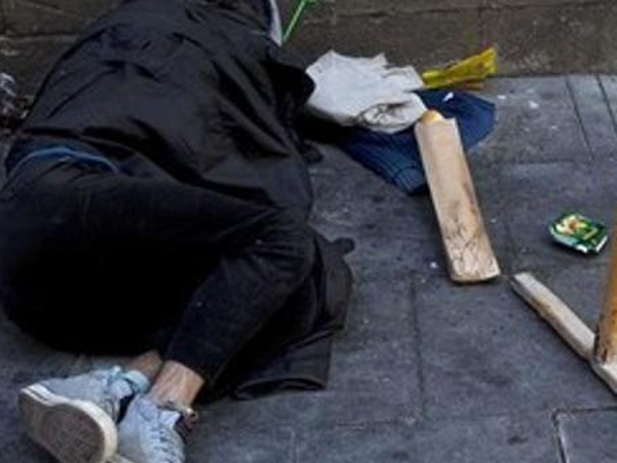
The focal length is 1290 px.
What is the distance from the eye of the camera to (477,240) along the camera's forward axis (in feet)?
12.0

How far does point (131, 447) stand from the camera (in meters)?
2.85

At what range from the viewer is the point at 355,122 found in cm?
423

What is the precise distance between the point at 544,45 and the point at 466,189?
99 centimetres

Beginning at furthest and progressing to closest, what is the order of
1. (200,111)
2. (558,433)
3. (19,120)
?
(19,120) → (200,111) → (558,433)

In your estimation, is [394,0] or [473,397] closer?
[473,397]

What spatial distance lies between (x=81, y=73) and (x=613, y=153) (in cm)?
173

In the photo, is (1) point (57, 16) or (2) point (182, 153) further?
(1) point (57, 16)

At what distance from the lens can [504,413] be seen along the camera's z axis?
3068 millimetres

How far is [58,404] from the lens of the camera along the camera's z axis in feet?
9.21

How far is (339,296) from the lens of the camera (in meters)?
3.34

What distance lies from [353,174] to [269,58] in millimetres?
495

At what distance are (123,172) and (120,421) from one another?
68cm

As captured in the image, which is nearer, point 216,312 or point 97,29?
point 216,312

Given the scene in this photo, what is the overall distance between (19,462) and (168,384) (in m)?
0.37

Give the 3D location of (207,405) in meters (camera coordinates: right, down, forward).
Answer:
(-0.23, 0.41, 3.17)

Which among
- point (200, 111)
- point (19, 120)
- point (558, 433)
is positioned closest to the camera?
point (558, 433)

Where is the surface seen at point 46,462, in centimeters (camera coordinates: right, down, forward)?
(-58, 51, 306)

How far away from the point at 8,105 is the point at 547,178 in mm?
1721

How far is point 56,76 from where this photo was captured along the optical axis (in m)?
3.63

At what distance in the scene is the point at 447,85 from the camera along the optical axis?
4.56 meters

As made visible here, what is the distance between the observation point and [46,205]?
10.2 feet

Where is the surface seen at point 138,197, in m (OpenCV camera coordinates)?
(-0.39, -0.08, 3.10)
